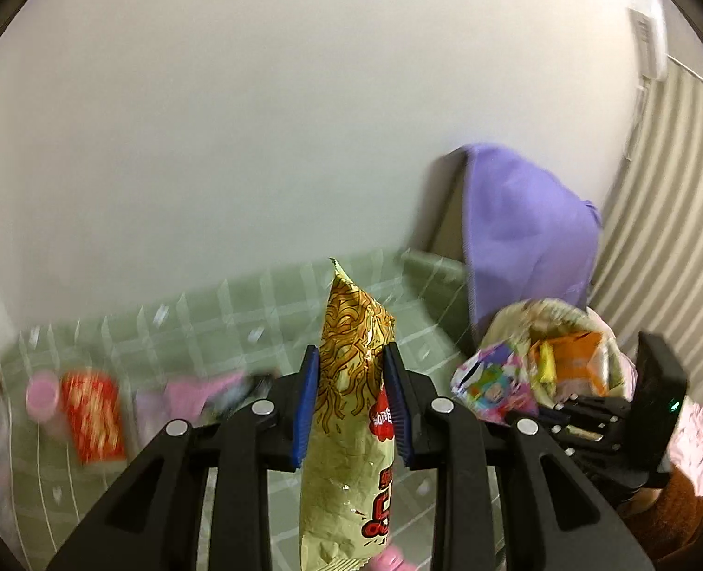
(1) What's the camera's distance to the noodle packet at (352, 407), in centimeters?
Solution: Roughly 9.5cm
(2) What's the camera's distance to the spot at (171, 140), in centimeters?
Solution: Roughly 18.6cm
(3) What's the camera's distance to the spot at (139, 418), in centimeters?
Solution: Roughly 20.8cm
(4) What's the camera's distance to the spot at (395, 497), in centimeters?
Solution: Roughly 22.0cm
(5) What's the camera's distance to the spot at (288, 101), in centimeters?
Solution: Roughly 22.0cm
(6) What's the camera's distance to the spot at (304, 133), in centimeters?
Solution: Roughly 24.8cm
